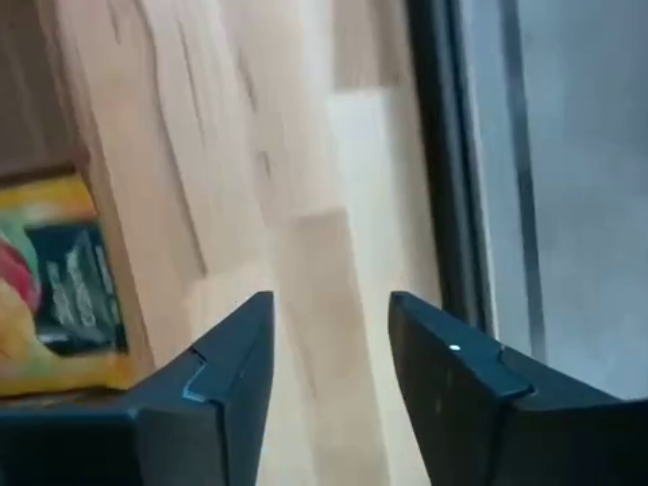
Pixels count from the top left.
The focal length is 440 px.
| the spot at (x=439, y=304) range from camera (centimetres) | 25.9 |
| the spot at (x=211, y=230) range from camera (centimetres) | 18.9 |
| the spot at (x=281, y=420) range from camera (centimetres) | 21.8 |
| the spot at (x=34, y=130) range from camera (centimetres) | 15.0 |
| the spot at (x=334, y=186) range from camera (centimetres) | 21.6 |
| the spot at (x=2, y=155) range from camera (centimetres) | 14.7 |
